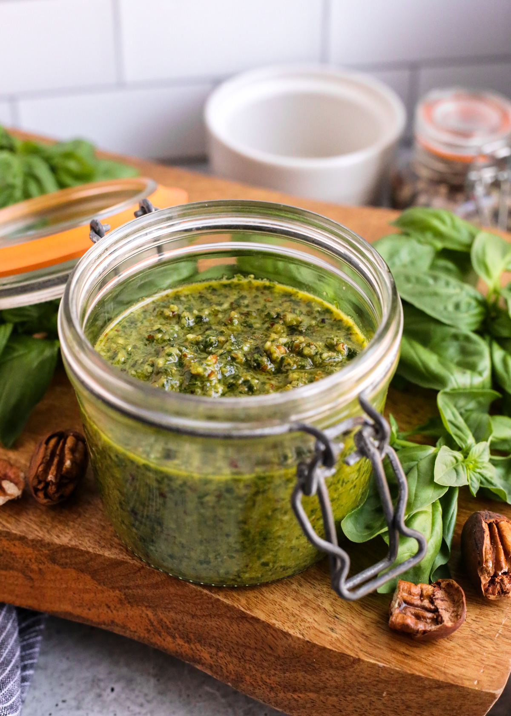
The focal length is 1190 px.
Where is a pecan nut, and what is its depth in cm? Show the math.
Location: (427, 609)
Opposite edges: (388, 613), (466, 605)
Apparent size = √((466 - 388)² + (613 - 605)²) = 78 px
Physical size ≈ 2.3 cm
Distance = focal length · physical size / apparent size = 1190 · 2.3 / 78 = 35.1 cm
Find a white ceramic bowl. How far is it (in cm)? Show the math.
Location: (305, 131)
Opposite edges: (206, 122), (398, 138)
Apparent size = √((398 - 206)² + (138 - 122)²) = 193 px
Physical size ≈ 10.2 cm
Distance = focal length · physical size / apparent size = 1190 · 10.2 / 193 = 62.9 cm
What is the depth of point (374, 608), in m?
0.37
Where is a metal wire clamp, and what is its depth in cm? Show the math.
Location: (317, 486)
Opposite edges: (358, 397), (367, 593)
Apparent size = √((367 - 358)² + (593 - 397)²) = 196 px
Physical size ≈ 5.3 cm
Distance = focal length · physical size / apparent size = 1190 · 5.3 / 196 = 32.2 cm
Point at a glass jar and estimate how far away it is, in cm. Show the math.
Location: (222, 445)
Opposite edges: (196, 579), (248, 201)
Apparent size = √((248 - 196)² + (579 - 201)²) = 382 px
Physical size ≈ 11.3 cm
Distance = focal length · physical size / apparent size = 1190 · 11.3 / 382 = 35.2 cm
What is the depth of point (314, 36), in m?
0.69
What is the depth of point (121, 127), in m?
0.71
